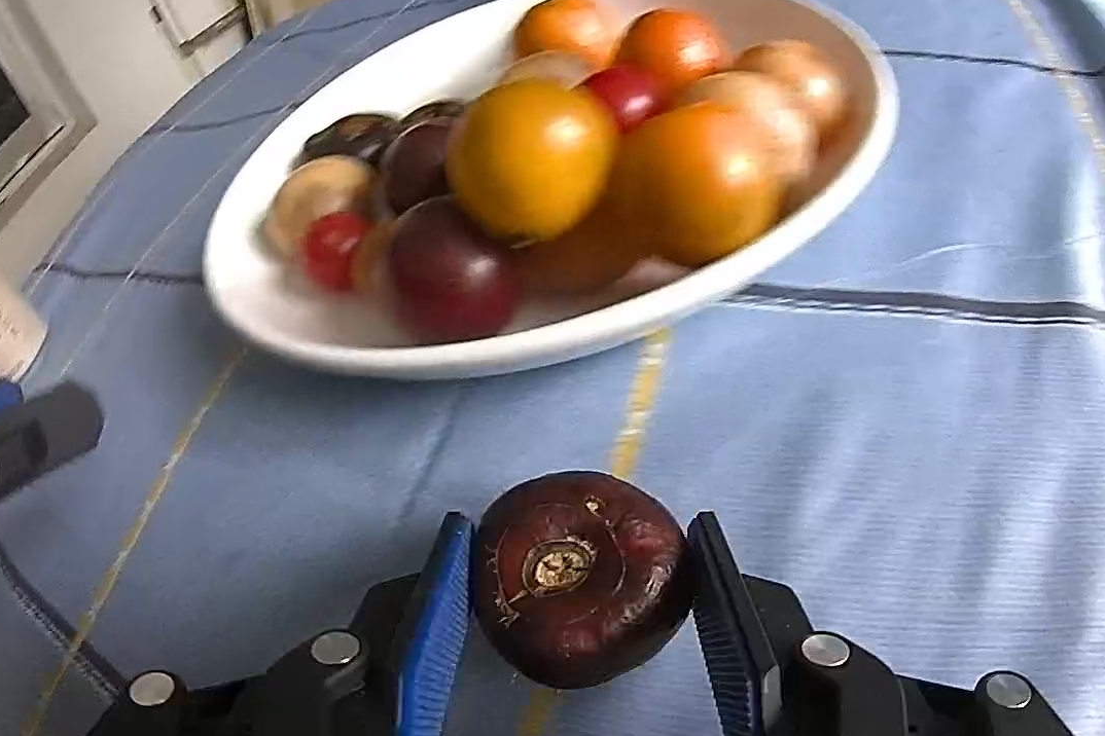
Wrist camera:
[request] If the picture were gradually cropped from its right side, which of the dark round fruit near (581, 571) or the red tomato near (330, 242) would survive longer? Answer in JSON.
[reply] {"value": "the red tomato"}
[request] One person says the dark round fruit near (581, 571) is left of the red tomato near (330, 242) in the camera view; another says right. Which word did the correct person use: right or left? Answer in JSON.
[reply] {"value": "right"}
